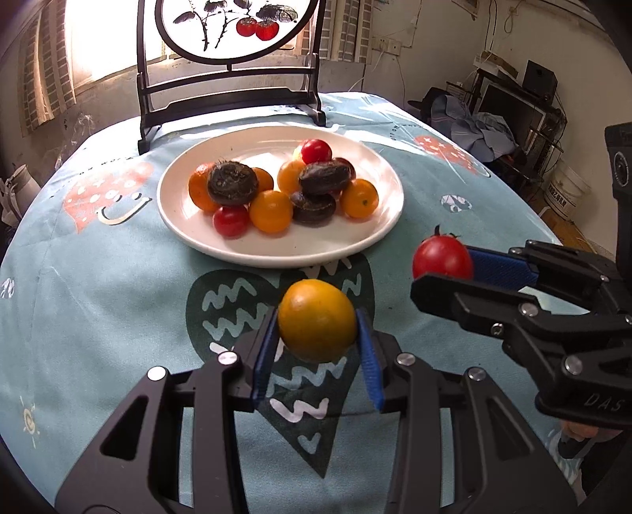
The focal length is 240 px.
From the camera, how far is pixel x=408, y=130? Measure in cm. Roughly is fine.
44
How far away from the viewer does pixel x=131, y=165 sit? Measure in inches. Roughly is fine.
11
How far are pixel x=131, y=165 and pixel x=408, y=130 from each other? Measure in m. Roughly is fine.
0.52
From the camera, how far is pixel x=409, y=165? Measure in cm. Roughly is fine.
33
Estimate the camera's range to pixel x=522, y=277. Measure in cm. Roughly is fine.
9
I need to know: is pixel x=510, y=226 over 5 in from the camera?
Yes
